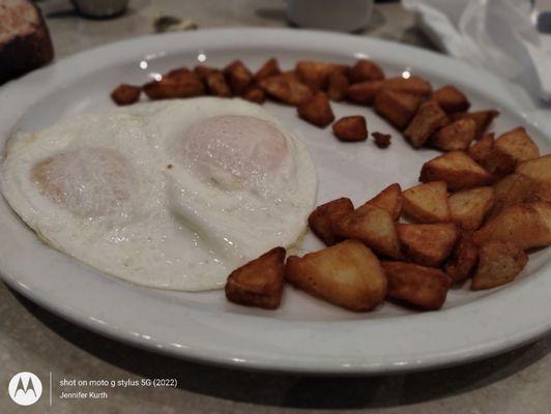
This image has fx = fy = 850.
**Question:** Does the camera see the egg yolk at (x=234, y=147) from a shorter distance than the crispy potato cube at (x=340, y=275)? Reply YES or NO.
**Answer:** NO

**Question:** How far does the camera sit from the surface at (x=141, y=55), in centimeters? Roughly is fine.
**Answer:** 47 centimeters

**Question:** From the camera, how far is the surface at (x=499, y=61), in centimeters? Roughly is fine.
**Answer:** 48 centimeters

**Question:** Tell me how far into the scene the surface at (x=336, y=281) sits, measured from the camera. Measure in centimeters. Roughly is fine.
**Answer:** 31 centimeters

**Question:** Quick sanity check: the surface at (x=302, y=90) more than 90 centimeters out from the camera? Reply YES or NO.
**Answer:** NO

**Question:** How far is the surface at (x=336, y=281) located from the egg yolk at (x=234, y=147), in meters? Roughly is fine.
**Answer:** 0.09 meters

